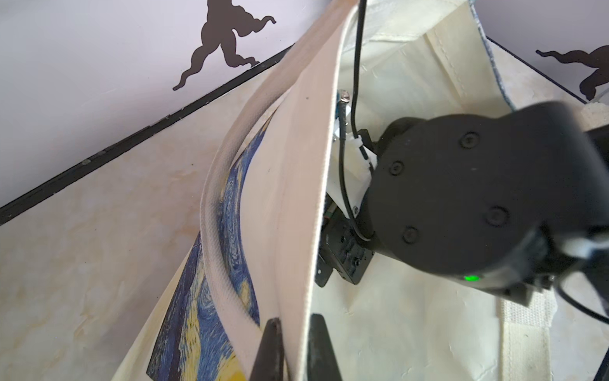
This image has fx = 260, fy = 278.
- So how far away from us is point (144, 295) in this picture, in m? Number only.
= 0.350
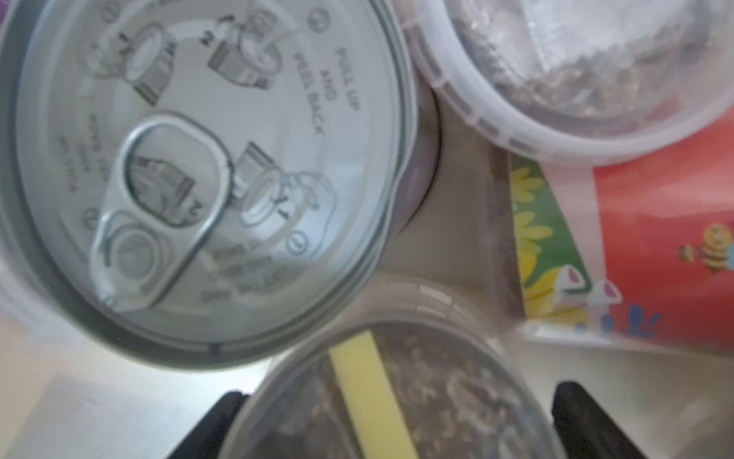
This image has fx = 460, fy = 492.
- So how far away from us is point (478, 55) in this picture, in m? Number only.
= 0.075
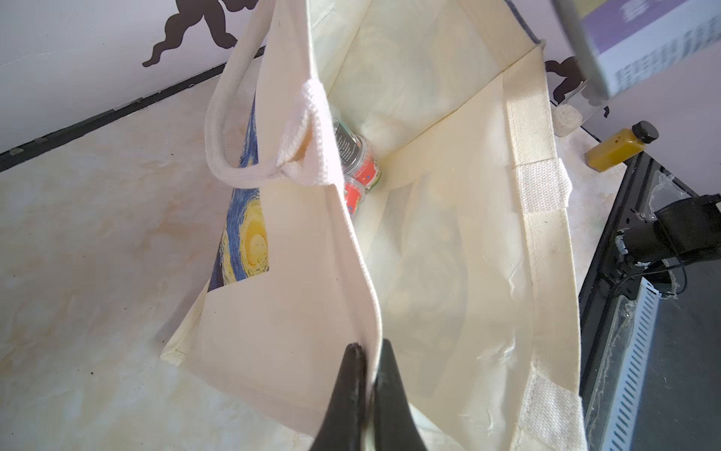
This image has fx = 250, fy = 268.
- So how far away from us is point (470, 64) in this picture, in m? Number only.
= 0.217
